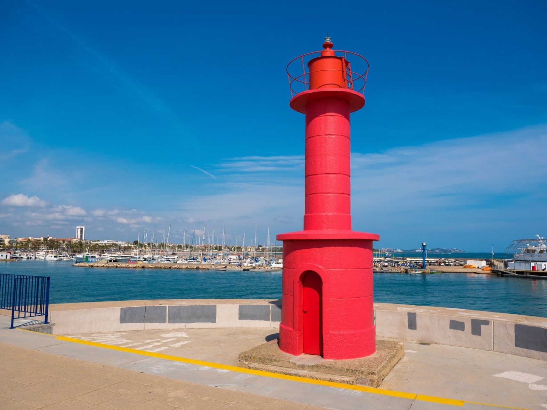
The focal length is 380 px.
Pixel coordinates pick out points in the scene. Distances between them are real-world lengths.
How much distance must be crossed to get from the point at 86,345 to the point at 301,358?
396 centimetres

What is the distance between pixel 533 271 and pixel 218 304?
265 feet

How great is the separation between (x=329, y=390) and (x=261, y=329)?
5.78m

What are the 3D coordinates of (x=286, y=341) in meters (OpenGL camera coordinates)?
(0.26, -2.70, -7.61)

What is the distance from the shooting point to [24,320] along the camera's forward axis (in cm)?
899

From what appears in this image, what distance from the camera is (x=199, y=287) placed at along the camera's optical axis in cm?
5441

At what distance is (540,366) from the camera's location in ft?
24.0

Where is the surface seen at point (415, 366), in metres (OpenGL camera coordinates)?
(2.72, -3.09, -7.35)

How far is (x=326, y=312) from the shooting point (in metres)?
7.31

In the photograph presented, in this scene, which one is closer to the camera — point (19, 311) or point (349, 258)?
point (349, 258)

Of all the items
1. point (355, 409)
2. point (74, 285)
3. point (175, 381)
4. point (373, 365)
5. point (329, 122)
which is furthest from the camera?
point (74, 285)

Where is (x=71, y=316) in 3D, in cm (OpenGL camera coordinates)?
(-502, -277, -951)

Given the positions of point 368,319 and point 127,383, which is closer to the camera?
point 127,383

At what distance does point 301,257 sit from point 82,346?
14.2ft

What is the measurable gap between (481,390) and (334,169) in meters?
4.52

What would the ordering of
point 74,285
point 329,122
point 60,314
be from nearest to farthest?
point 329,122 < point 60,314 < point 74,285

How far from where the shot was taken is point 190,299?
1160 cm

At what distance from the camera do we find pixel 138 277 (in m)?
70.4

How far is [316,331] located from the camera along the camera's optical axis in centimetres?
756

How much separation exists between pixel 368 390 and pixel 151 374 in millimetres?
2982

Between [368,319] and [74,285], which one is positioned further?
[74,285]

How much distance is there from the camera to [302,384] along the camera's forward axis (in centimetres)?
520

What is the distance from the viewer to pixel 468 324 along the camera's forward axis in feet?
28.8
